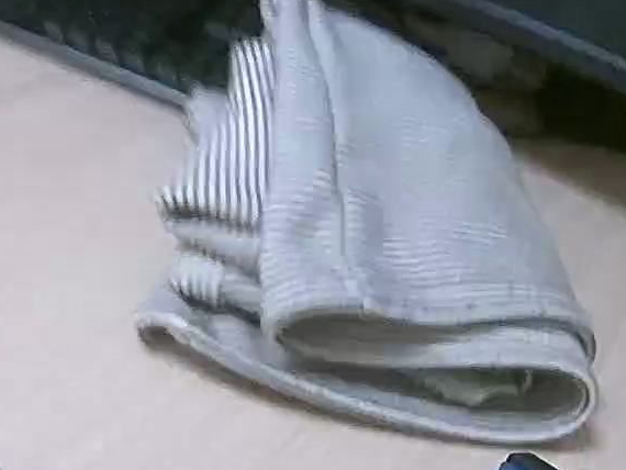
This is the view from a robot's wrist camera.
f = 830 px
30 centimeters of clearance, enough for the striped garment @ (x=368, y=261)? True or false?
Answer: True
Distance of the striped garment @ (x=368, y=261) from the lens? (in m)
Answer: Estimated at 0.285 meters.
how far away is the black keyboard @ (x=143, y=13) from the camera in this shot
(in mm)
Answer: Looks like 503 millimeters.
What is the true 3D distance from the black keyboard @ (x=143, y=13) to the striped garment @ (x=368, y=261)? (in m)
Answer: Just about 0.286 meters.
